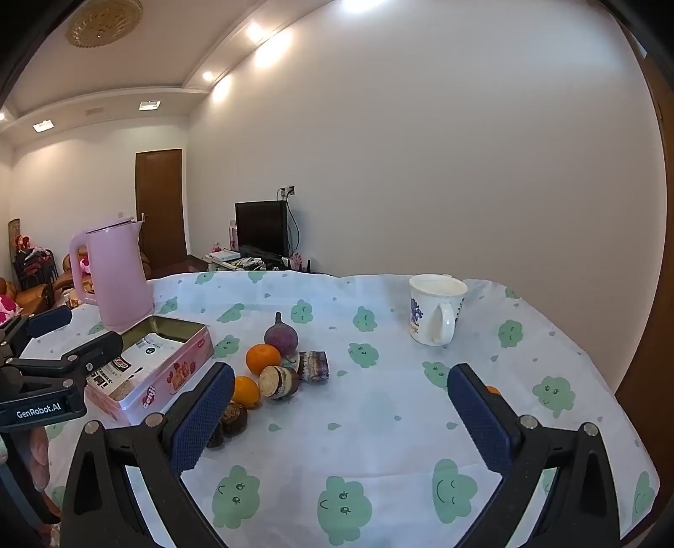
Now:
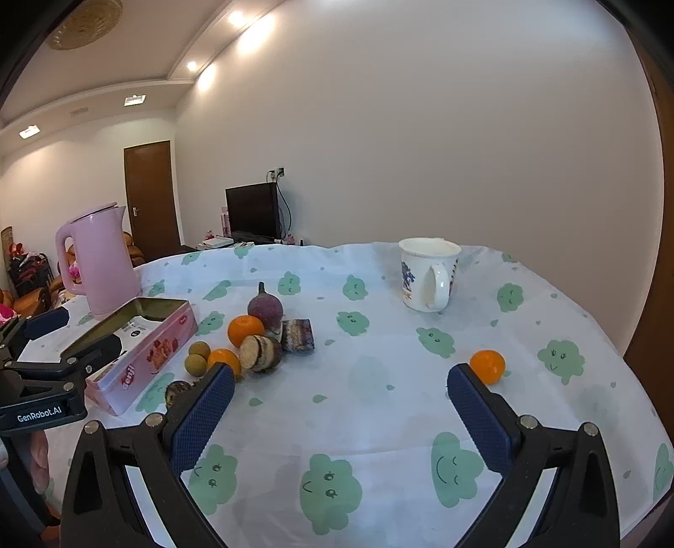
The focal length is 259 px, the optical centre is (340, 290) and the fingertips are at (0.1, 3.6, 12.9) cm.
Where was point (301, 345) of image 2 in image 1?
[316, 375]
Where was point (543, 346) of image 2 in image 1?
[538, 382]
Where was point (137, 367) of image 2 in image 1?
[157, 388]
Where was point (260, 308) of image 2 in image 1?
[277, 338]
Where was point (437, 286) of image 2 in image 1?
[443, 323]
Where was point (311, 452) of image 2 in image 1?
[326, 474]
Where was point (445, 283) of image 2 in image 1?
[451, 321]
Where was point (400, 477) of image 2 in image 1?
[405, 497]
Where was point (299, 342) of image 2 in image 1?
[315, 373]
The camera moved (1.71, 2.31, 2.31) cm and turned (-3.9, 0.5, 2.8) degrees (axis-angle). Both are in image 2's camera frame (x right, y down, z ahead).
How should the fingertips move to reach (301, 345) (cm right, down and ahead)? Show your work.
Same point in image 1: (316, 375)
Lens distortion: small
Without the rotation = (316, 375) rotated by (3.9, -0.5, -2.8) degrees = (318, 357)
Parallax in x = 318 - 301 = 17 px
Pixels from centre = 318 - 340 = -22 px
Depth = (focal length * move right - pixels from centre * move ahead) / parallax = (259 * 1.71 - (-22) * 2.31) / 17 = (442.89 - (-50.82)) / 17 = 493.71 / 17 = 29.0 cm
Right of the camera = (x - centre x) * depth / focal length = (301 - 340) * 29.0 / 259 = -4.4 cm
Down from the camera = (y - centre y) * depth / focal length = (345 - 290) * 29.0 / 259 = 6.2 cm
Offset = (right, down, depth) - fingertips = (-4.4, 6.2, 29.0) - (0.1, 3.6, 12.9) = (-4.5, 2.6, 16.1) cm
Would the fingertips close on that exact spot? no
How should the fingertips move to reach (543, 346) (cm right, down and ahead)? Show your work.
Same point in image 1: (538, 382)
Lens distortion: too large to triangulate
Depth by eye: about 23.7 cm
Right of the camera: about 24.5 cm
Down from the camera: about 6.7 cm
Offset = (right, down, depth) - fingertips = (24.5, 6.7, 23.7) - (0.1, 3.6, 12.9) = (24.4, 3.1, 10.8) cm
Would the fingertips close on that exact spot? no
